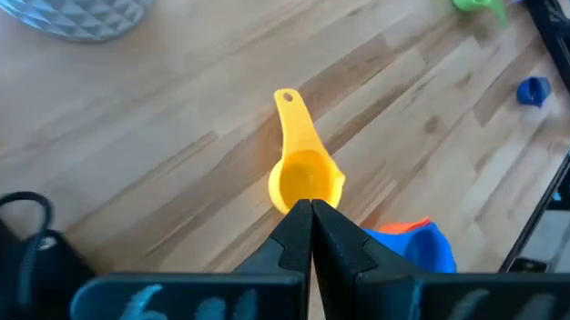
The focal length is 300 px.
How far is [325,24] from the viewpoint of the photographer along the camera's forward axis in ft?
1.214

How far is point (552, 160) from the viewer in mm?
556

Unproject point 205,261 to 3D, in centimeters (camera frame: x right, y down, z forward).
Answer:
(-7.5, 9.6, 27.7)

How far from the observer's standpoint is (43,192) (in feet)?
0.765

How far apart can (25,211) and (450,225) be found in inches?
19.00

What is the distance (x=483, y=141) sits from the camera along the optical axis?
0.474 meters

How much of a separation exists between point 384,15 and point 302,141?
0.256 meters

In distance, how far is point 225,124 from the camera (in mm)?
302

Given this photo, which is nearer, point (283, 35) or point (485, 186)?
point (283, 35)

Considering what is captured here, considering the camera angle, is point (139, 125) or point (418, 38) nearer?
point (139, 125)

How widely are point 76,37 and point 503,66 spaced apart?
2.081 feet

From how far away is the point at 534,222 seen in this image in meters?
0.505

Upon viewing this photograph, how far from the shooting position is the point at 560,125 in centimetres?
58.4

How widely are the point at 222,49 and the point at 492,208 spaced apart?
0.465 meters

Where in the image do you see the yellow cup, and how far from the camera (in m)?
[302,171], 0.300 m

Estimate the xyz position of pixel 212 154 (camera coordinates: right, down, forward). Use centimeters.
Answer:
(-7.2, -0.6, 29.3)

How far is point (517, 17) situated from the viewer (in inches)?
22.28

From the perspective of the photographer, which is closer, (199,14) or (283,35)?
(199,14)
